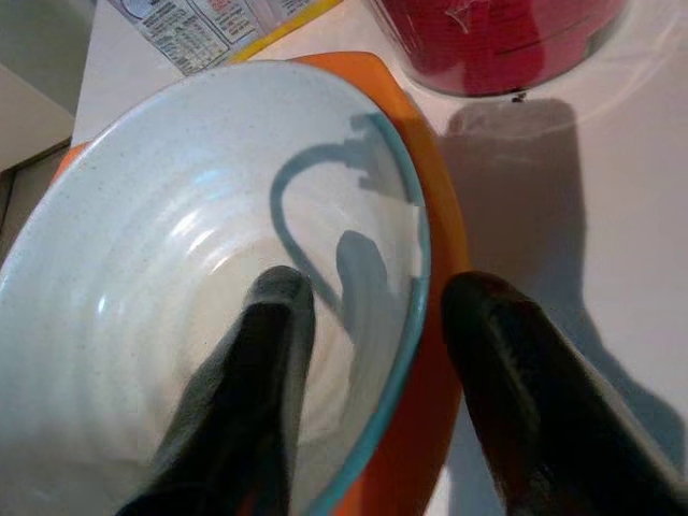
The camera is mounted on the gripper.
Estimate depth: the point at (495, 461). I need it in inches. 2.9 in
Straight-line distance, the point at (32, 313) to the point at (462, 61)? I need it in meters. 0.181 m
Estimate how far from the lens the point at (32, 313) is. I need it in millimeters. 152 mm
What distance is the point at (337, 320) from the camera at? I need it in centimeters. 14.8 cm
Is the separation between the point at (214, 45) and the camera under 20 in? yes
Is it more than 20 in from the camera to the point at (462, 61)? no
